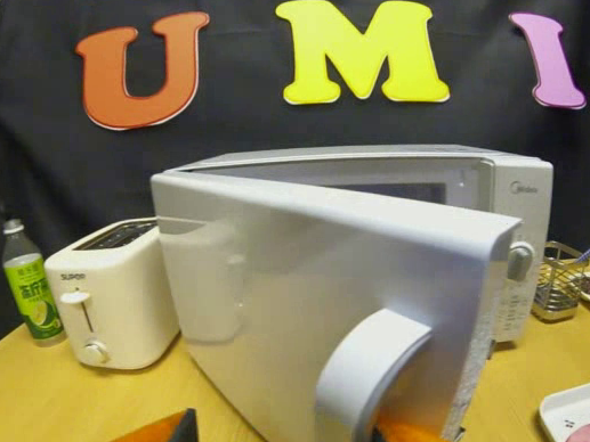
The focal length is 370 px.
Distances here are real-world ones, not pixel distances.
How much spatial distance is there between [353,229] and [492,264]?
0.174 feet

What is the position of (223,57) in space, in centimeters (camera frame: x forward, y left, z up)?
(67.6, 14.4, 38.9)

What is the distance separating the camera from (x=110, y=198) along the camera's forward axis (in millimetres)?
691

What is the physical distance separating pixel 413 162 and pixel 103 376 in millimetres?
435

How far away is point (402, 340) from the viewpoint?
10.8 centimetres

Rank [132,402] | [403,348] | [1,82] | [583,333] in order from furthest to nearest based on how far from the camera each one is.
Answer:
1. [1,82]
2. [583,333]
3. [132,402]
4. [403,348]

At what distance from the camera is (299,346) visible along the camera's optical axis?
0.175m

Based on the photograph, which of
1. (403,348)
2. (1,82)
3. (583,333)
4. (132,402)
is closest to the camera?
(403,348)

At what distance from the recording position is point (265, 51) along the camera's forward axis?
2.229 ft

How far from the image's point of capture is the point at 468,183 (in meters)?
0.346

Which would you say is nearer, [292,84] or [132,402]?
[132,402]

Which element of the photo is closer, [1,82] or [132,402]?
[132,402]

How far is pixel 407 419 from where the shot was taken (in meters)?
0.117

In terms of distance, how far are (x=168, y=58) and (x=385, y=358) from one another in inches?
30.34

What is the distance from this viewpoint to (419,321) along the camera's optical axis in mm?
113

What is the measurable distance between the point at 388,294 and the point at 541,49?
91.5 cm

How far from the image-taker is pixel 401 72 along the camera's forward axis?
0.688 meters

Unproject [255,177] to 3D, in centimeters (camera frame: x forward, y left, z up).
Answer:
(33.8, 3.7, 4.7)

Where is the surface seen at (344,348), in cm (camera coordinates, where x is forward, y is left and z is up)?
(11.6, -1.7, -4.9)

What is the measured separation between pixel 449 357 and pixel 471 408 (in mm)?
258

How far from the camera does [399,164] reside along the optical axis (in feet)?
1.117
